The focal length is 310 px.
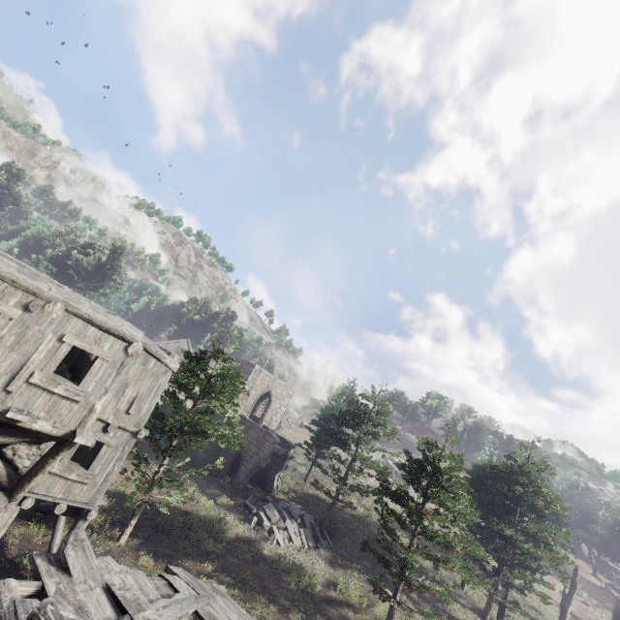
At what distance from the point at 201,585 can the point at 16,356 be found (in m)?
7.22

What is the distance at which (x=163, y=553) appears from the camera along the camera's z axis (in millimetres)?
14133

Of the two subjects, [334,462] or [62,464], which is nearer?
[62,464]

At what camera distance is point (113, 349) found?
9.14m

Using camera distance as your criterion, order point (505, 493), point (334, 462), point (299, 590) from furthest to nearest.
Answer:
1. point (334, 462)
2. point (505, 493)
3. point (299, 590)

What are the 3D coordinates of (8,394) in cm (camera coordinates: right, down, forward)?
(-743, 209, 764)

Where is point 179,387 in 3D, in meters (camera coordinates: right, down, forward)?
(-6.49, 3.88, 15.44)

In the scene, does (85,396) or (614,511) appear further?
(614,511)

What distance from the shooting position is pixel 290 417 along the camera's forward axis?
76812mm

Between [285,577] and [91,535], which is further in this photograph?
[285,577]

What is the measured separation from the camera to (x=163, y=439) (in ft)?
92.6

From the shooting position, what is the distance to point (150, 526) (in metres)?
16.0

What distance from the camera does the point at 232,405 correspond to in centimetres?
1658

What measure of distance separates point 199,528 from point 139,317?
56.3 meters

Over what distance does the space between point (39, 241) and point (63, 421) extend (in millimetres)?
64136

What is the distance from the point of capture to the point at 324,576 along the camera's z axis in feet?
55.7

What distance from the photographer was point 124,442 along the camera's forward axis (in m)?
11.4

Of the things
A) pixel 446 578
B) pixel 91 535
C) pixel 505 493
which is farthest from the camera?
pixel 446 578

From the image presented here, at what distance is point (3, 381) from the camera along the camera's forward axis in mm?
7578

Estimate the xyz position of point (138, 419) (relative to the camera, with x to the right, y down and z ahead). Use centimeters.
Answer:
(-649, 415, 1170)

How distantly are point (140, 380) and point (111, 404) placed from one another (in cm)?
119

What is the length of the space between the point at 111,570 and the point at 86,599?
1.17m

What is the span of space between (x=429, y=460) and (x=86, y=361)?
16.5m
